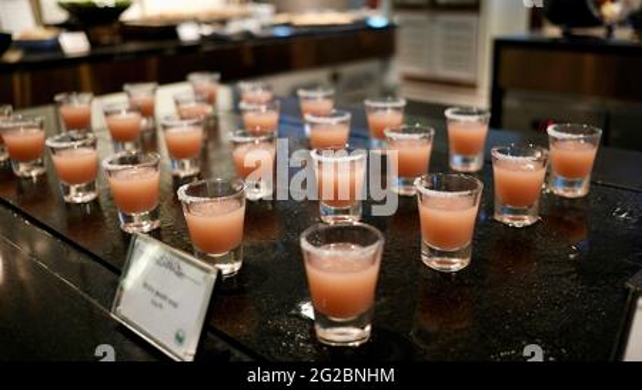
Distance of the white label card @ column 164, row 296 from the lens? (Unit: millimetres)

565

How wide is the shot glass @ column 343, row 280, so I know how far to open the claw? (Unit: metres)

0.039

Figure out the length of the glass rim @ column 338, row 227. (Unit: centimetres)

4.9

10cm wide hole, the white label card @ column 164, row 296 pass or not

yes

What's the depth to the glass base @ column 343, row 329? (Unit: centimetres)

55.7

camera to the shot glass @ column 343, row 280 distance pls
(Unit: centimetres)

55.2

